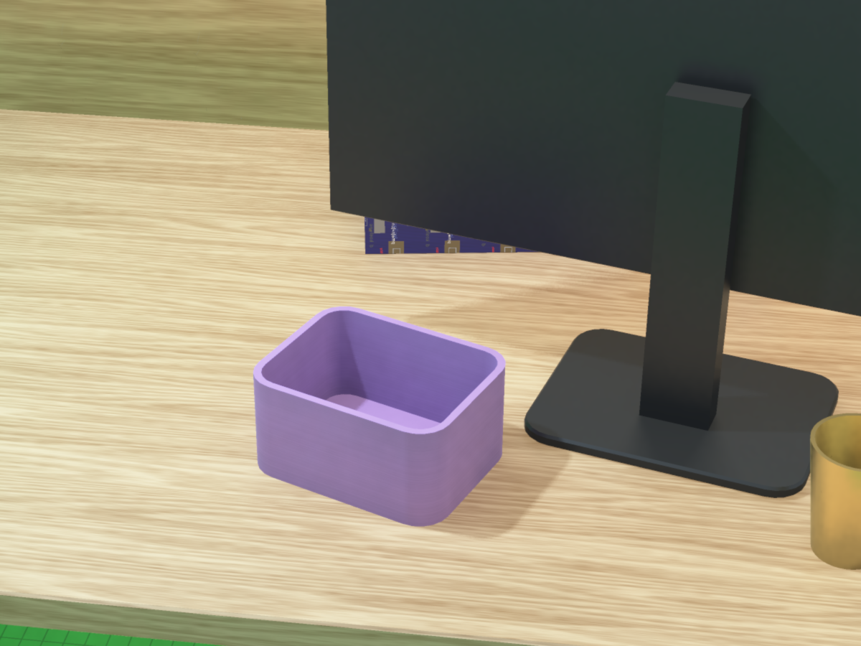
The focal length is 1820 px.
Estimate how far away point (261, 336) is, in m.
1.53
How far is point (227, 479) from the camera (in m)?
1.36
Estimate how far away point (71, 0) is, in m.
1.99
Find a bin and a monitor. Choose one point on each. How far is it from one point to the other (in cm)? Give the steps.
Bin: at (389, 389), depth ~ 142.7 cm
Monitor: at (632, 180), depth ~ 134.8 cm
Gap in the image plane ~ 24.0 cm
Depth gap = 142.7 - 134.8 = 7.9 cm
Distance = sqrt(gap in the image plane**2 + depth gap**2) = sqrt(24.0**2 + 7.9**2) = 25.3 cm
